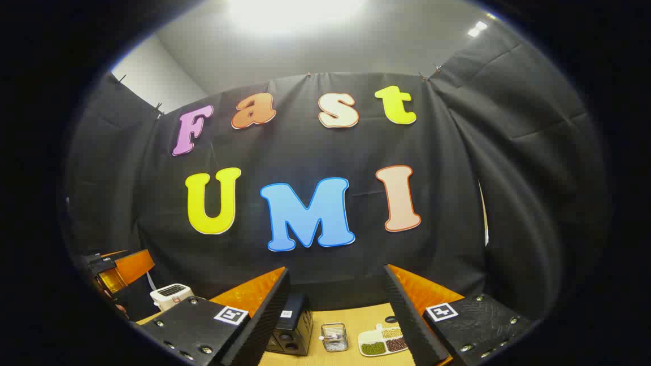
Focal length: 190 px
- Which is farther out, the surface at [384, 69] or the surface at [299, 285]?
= surface at [384, 69]
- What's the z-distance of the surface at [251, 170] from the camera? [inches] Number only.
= 27.6
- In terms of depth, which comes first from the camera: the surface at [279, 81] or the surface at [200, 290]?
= surface at [200, 290]
